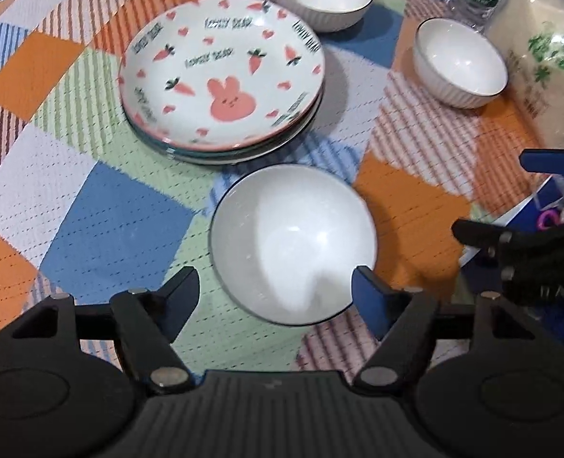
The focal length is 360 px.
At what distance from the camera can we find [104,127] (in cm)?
33.3

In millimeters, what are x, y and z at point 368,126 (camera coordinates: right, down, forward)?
(91, -105, 356)

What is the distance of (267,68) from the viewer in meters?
0.340

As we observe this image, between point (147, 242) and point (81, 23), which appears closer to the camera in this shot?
point (147, 242)

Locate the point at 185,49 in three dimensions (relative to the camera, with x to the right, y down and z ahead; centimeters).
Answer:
(-10.4, -19.2, 34.1)

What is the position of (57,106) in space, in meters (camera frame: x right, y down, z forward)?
(-0.260, -0.135, 0.336)

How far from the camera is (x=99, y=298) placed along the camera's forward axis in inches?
11.21

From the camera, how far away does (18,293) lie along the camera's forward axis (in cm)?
27.5

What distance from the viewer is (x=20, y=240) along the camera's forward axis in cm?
29.0

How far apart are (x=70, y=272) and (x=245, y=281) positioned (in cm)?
16.7

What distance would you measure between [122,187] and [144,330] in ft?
0.893

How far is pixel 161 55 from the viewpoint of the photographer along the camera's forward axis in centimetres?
33.2

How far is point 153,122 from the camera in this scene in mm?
295

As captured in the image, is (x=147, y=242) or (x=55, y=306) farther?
(x=147, y=242)

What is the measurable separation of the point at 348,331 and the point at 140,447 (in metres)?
0.268

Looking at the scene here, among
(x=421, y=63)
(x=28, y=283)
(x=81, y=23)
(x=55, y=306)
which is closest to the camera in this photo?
(x=55, y=306)

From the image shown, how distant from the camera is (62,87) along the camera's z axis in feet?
1.128

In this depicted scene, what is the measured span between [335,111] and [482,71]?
0.658ft

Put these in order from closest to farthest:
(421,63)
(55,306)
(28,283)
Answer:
(55,306) < (28,283) < (421,63)

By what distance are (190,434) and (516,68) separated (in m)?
0.470

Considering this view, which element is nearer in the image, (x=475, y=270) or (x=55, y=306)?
(x=55, y=306)

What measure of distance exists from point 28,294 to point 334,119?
1.170 ft

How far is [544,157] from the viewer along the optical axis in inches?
8.26
